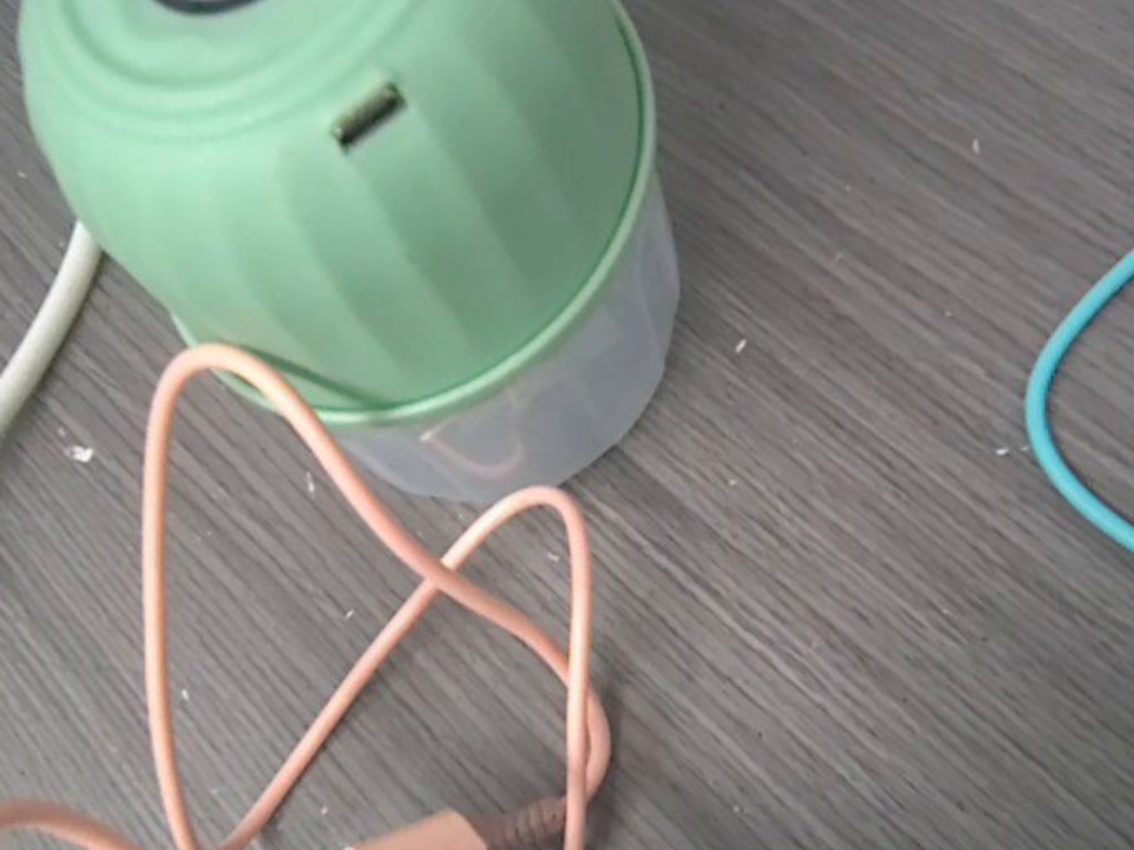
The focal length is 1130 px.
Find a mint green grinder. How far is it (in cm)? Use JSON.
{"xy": [327, 39], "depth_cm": 13.5}
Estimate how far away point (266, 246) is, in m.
0.14
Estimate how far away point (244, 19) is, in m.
0.14
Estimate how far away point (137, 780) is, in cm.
23.5
